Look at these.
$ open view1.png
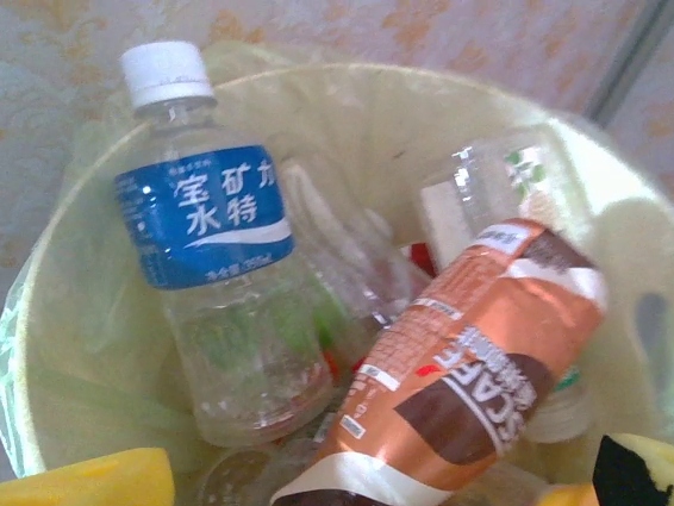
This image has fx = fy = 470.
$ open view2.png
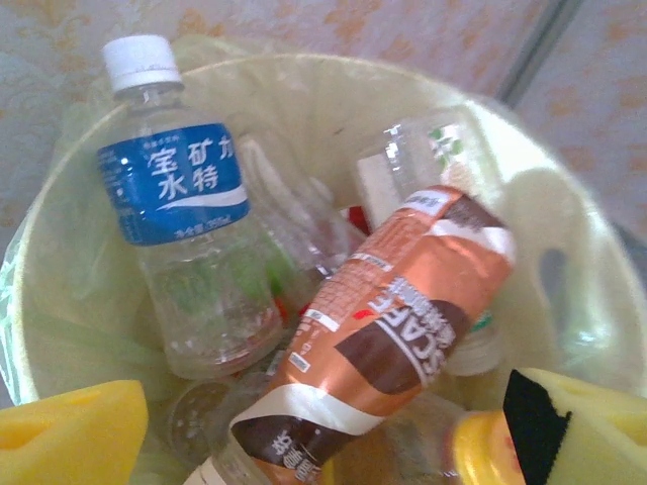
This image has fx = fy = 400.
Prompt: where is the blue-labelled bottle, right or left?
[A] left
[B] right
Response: [A]

